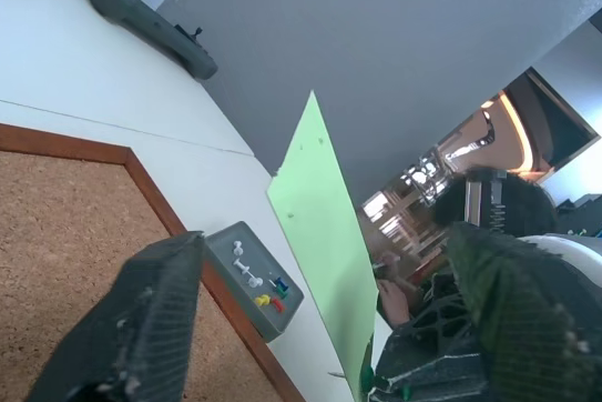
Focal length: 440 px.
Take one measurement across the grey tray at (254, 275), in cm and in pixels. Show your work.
Physical size ≈ 9.3 cm
Opposite edges: (223, 230), (288, 323)
Size in pixels = √((288 − 223)² + (323 − 230)²) = 113 px
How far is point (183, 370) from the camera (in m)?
0.08
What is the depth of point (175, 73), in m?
0.65
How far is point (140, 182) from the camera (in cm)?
29.8
